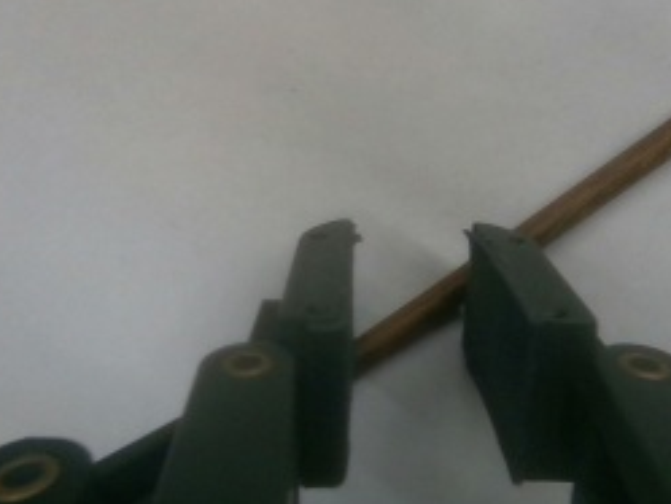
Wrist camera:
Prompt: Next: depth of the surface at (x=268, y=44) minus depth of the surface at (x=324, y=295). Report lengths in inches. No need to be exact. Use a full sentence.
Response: Along the depth axis, the surface at (x=268, y=44) lies beyond the surface at (x=324, y=295) by 2 in.

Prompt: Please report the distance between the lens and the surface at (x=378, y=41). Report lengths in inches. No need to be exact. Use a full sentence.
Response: Looking through the camera, the surface at (x=378, y=41) is about 5 in away.

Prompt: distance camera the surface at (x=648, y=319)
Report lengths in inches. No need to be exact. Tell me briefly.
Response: The surface at (x=648, y=319) sits 4 in from the camera.

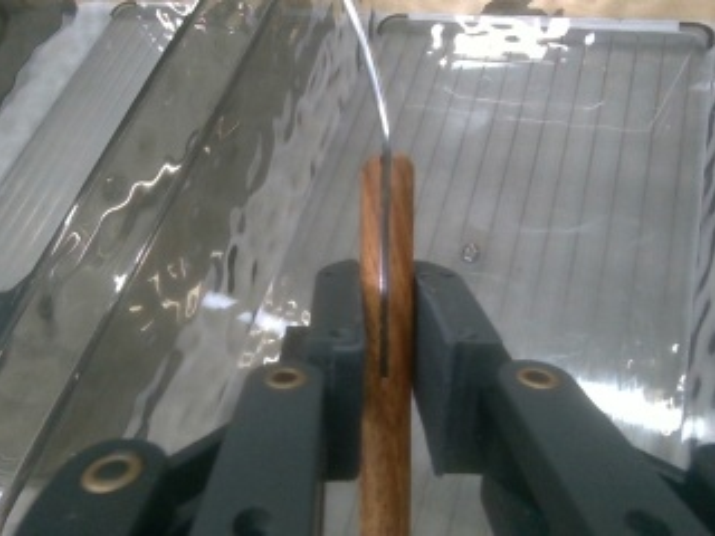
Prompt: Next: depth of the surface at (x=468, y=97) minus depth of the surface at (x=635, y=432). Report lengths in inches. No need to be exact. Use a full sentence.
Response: Along the depth axis, the surface at (x=468, y=97) lies beyond the surface at (x=635, y=432) by 3 in.

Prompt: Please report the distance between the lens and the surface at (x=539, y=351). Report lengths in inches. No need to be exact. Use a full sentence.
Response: Looking through the camera, the surface at (x=539, y=351) is about 7 in away.

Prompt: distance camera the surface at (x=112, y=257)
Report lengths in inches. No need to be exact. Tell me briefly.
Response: The surface at (x=112, y=257) sits 6 in from the camera.

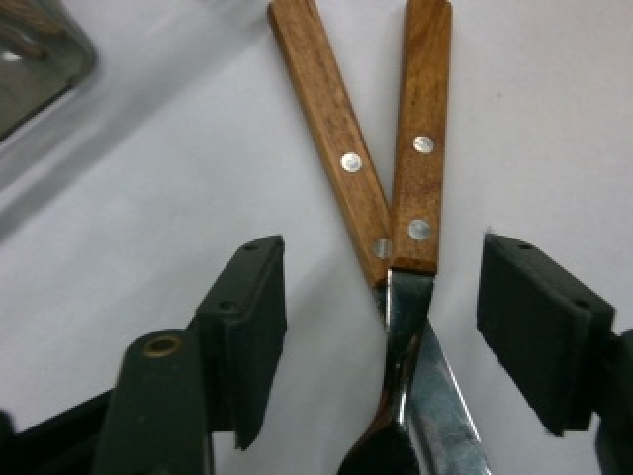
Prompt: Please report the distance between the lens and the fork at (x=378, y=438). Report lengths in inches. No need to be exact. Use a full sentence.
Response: Looking through the camera, the fork at (x=378, y=438) is about 4 in away.

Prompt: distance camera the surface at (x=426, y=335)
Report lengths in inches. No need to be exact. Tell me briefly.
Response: The surface at (x=426, y=335) sits 5 in from the camera.

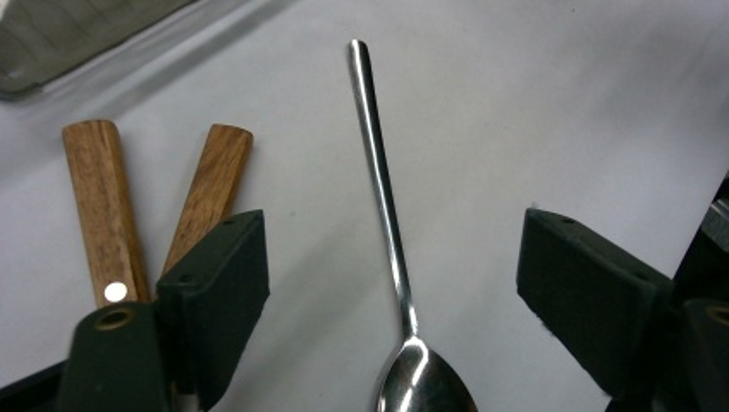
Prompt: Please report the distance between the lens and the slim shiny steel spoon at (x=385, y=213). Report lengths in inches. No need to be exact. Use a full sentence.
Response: Looking through the camera, the slim shiny steel spoon at (x=385, y=213) is about 6 in away.

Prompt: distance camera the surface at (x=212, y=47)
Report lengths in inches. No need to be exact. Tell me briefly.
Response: The surface at (x=212, y=47) sits 6 in from the camera.

